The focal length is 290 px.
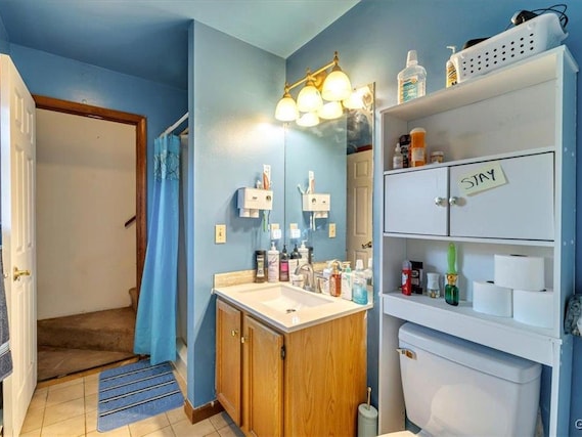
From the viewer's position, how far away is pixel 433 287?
123cm

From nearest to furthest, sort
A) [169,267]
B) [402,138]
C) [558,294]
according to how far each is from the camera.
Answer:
[558,294] → [402,138] → [169,267]

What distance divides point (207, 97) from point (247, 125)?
30 centimetres

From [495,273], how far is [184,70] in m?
2.54

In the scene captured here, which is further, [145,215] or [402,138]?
[145,215]

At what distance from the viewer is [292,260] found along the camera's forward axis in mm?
1960

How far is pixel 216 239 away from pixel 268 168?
2.03 feet

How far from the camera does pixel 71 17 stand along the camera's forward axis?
5.65 ft

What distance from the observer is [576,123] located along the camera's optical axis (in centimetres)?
94

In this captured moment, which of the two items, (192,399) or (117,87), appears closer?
(192,399)

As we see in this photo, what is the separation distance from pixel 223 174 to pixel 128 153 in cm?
216

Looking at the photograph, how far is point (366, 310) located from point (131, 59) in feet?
8.05

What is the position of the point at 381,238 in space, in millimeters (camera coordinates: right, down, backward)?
(403, 92, -1308)

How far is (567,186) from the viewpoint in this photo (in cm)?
87

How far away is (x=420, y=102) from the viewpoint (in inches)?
45.7

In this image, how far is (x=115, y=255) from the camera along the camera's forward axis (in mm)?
3278

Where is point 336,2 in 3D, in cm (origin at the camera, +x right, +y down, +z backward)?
(25, -120, -161)

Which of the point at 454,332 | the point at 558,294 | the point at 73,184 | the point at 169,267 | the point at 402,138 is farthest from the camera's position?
the point at 73,184

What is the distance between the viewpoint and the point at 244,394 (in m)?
1.49

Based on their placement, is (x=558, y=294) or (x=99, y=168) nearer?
(x=558, y=294)

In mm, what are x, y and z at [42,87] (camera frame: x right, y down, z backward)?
(-1835, -965, -2087)

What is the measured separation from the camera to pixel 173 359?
2.35 m

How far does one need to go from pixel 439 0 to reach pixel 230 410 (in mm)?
2271
